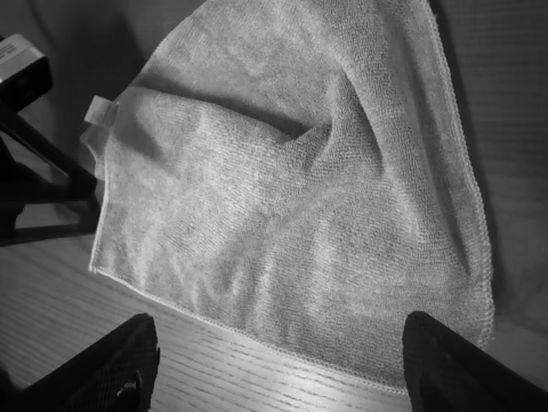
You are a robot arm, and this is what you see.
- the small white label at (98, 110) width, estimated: 2.0 cm.
